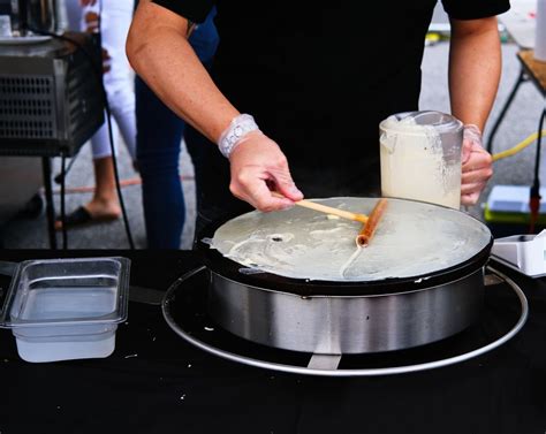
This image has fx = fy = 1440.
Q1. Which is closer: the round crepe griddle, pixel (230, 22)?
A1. Of the two, the round crepe griddle and pixel (230, 22), the one nearest the camera is the round crepe griddle.

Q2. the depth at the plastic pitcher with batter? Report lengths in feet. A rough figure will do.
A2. The plastic pitcher with batter is at a depth of 7 ft.

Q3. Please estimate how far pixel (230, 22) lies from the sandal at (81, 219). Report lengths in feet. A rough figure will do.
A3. In the real scene, pixel (230, 22) and the sandal at (81, 219) are separated by 8 ft, point to point.

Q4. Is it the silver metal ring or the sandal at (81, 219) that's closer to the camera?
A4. Between the silver metal ring and the sandal at (81, 219), the one that comes first in depth is the silver metal ring.

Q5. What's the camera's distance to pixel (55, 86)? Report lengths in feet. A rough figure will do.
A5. Pixel (55, 86) appears at a camera distance of 11 ft.

